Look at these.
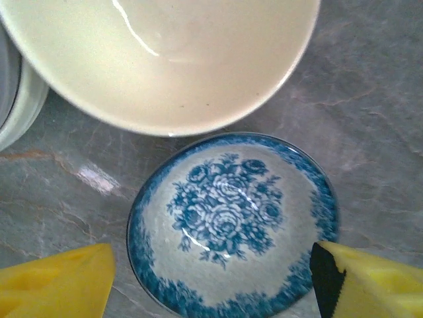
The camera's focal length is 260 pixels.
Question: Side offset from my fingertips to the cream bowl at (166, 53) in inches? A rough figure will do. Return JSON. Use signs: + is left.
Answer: {"left_in": 1}

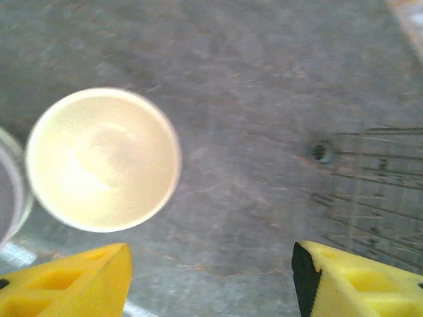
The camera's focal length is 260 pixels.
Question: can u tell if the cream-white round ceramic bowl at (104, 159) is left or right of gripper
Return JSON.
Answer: {"value": "left"}

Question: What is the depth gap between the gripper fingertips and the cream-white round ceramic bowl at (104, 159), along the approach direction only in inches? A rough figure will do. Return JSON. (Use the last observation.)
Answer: {"value_in": 6}

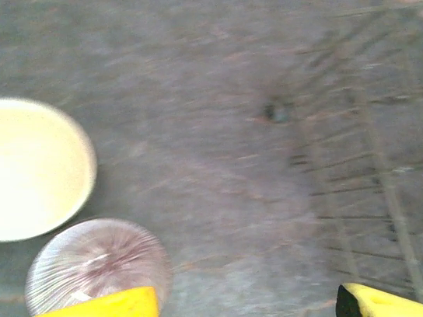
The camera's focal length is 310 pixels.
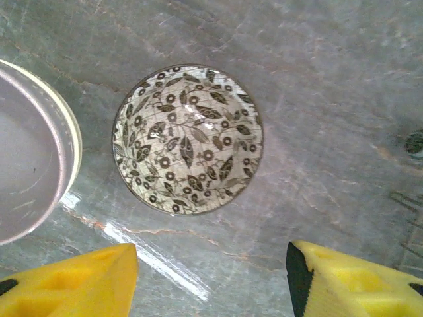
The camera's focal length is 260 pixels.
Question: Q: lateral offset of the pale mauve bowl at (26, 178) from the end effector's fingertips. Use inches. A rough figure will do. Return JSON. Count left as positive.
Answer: {"left_in": 5}

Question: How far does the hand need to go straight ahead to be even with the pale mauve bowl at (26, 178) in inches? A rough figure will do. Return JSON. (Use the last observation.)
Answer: {"value_in": 4}

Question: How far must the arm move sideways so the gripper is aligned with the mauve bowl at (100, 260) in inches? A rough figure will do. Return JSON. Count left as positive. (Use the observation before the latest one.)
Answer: {"left_in": 6}

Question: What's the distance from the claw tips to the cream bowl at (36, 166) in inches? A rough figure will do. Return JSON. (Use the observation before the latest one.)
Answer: {"value_in": 11}

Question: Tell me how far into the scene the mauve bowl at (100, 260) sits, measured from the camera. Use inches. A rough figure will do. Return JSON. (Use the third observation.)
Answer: {"value_in": 12}

